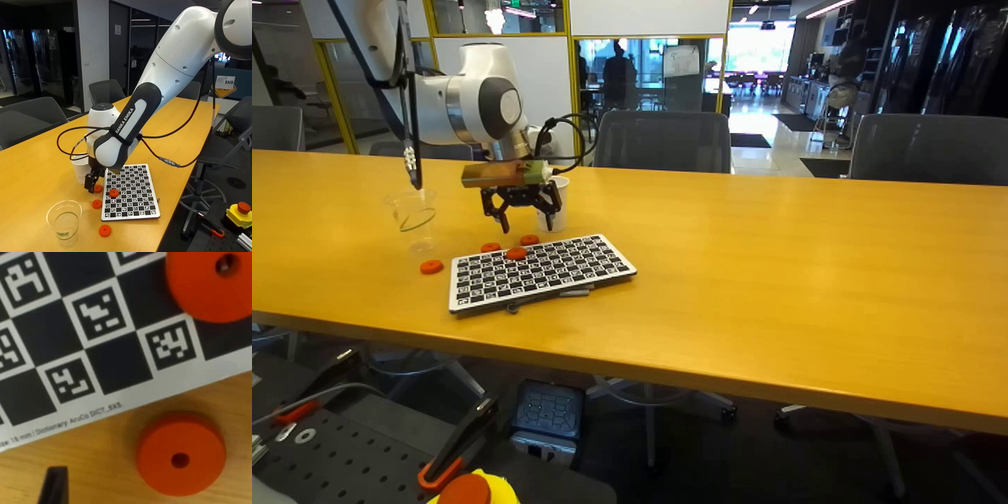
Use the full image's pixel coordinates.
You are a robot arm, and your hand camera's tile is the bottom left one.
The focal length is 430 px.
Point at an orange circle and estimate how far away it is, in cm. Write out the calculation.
Position in the image: (180, 480)
Edge pixels: (135, 453), (226, 453)
Apparent span = 226 - 135 = 91 px
Physical span ~ 3.6 cm
Distance from the camera = focal length * physical span / apparent span = 430 * 3.6 / 91 = 17.0 cm
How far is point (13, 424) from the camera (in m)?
0.177
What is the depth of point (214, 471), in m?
0.175
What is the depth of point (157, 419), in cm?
17.8
